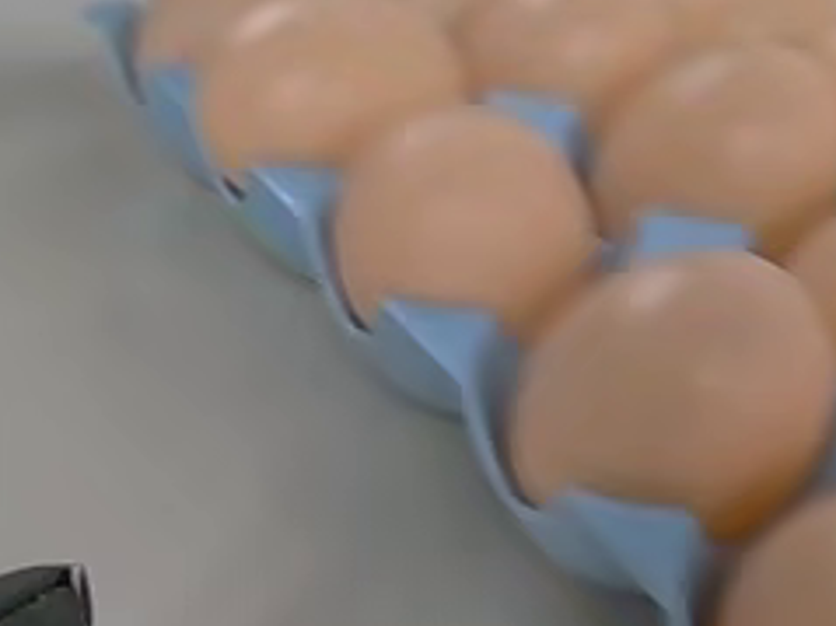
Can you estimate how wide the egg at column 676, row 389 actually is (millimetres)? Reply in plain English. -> 43 millimeters
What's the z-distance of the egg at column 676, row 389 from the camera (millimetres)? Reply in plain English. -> Roughly 180 millimeters.
